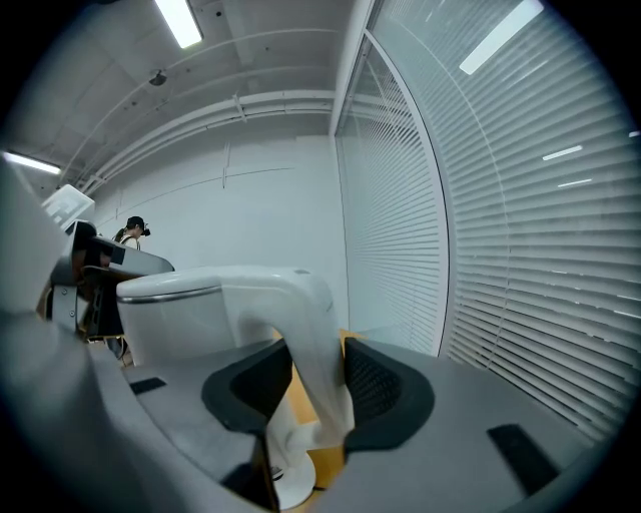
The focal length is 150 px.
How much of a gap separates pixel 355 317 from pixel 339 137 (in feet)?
5.405

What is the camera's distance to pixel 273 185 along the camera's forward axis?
4.683 ft

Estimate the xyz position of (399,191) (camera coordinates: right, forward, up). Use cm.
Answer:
(30.6, 53.4, 26.2)

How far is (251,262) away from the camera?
140.5 centimetres

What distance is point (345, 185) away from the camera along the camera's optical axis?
1218 mm

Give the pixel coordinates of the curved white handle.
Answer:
(299, 300)

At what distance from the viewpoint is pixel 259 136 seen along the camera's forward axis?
1.433m

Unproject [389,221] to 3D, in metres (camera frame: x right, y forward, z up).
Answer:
(0.300, 0.633, 0.161)

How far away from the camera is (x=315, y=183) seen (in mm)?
1434

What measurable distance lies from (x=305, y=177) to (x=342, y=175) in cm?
39.0

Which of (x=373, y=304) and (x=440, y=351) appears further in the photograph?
(x=373, y=304)

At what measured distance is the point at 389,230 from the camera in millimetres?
641

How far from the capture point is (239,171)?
4.634 feet

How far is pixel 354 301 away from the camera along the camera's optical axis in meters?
1.177

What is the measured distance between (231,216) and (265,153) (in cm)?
79.7

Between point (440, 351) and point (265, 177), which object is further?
point (265, 177)

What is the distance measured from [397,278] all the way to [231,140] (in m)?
2.213

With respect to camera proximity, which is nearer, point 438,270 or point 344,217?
point 438,270
